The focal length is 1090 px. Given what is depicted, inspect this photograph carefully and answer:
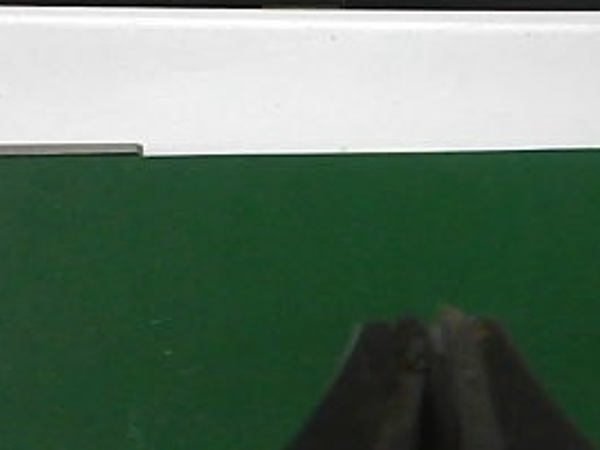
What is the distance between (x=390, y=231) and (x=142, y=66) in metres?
0.23

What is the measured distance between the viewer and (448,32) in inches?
23.36

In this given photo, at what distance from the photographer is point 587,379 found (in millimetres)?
354

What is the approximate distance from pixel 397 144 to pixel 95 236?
18.0cm

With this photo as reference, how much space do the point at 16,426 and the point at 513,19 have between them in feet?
1.20

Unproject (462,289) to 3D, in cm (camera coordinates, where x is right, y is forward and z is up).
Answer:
(5.7, 38.3, -2.3)

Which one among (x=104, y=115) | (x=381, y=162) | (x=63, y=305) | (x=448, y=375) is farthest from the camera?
(x=104, y=115)

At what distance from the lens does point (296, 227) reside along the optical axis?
40.6 centimetres

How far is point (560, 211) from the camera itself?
0.41 m

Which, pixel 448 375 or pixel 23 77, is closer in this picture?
pixel 448 375

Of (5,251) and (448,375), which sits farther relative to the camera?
(5,251)

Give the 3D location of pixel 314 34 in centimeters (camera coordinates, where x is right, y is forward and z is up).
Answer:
(0.8, 59.5, 10.4)

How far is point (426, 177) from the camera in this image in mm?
421

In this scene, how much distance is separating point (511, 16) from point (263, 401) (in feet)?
1.07

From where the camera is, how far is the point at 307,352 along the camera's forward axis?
367mm

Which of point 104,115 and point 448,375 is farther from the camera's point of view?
point 104,115

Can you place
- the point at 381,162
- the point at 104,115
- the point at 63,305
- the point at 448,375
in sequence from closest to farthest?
the point at 448,375, the point at 63,305, the point at 381,162, the point at 104,115

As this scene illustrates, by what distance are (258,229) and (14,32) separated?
0.26 metres

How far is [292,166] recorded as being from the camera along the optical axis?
1.404ft

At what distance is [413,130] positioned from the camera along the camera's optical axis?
539mm

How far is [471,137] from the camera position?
53.6 cm

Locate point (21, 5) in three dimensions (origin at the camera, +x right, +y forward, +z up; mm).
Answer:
(-152, 619, 121)

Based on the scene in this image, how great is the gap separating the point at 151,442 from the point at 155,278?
65mm
